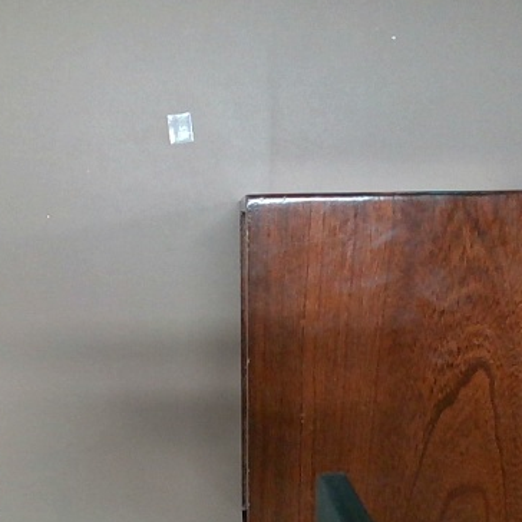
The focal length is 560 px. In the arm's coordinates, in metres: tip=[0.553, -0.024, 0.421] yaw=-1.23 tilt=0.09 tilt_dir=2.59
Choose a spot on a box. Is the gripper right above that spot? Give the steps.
Box: at (443, 390)
Spot straight below the gripper: (208, 281)
Gap right in the picture ≈ 0.166 m
Gap up in the picture ≈ -0.046 m
Picture right, in the arm's axes = (cos(yaw), sin(yaw)) = (cos(-1.23), sin(-1.23)) = (0.334, -0.942)
Picture up, in the arm's axes = (-sin(yaw), cos(yaw)) = (0.942, 0.334)
Move = gap right * picture right + gap up * picture up = 0.166 * (0.334, -0.942) + (-0.046) * (0.942, 0.334) = (0.012, -0.172) m
Goal = tip + move = (0.553, -0.024) + (0.012, -0.172) = (0.565, -0.196) m
Length of the move = sqrt(0.012^2 + (-0.172)^2) = 0.172 m
Lined up (within 0.02 m)? 0.172 >= 0.02, so no
